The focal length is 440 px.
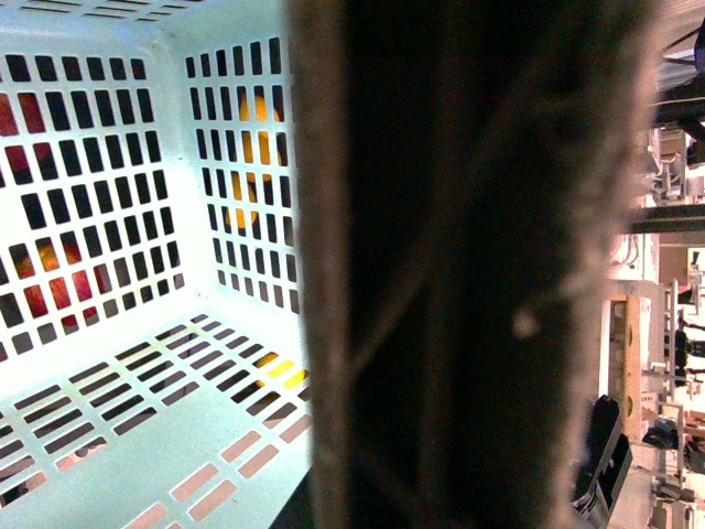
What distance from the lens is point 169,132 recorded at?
12.19 inches

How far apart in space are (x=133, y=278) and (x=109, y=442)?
0.389 ft

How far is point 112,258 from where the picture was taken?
0.303 meters

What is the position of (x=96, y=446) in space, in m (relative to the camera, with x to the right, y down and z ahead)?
(-0.144, 0.099, 0.245)

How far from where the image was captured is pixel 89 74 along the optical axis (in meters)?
0.263

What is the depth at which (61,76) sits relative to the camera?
0.251m

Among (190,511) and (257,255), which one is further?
(257,255)

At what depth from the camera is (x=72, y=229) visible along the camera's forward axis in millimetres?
278

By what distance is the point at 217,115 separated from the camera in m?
0.288

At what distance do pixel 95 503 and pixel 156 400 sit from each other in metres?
0.067

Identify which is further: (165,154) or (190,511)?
(165,154)

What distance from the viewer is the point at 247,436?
250 millimetres

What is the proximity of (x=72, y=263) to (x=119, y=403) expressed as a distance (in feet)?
0.313

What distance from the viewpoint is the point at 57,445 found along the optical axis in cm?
24.5

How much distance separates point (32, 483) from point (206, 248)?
0.184m

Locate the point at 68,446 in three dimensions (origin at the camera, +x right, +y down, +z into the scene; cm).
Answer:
(-15.9, 9.9, 24.5)

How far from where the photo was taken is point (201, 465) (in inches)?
9.24

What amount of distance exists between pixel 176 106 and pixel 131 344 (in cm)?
17.3

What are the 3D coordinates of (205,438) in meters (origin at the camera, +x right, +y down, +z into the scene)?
(-0.084, 0.096, 0.251)

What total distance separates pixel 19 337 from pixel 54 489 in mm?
102
